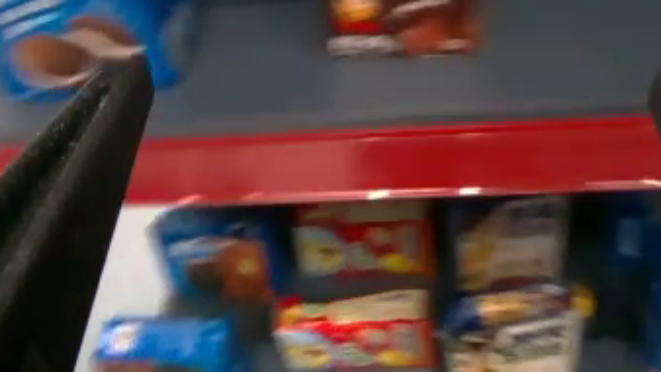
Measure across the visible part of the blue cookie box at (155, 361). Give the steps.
Real size ≈ 14.3 cm
Opposite edges: (96, 359), (248, 365)
Apparent size = √((248 - 96)² + (365 - 359)²) = 152 px
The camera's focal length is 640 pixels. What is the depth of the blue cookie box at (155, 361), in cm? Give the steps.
Depth = focal length · real size / apparent size = 640 · 14.3 / 152 = 60.2 cm
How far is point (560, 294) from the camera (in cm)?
53.2
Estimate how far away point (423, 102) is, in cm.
35.2
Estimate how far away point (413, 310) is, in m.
0.603
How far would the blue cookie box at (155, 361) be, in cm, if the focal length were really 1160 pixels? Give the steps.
Depth = focal length · real size / apparent size = 1160 · 14.3 / 152 = 109.1 cm
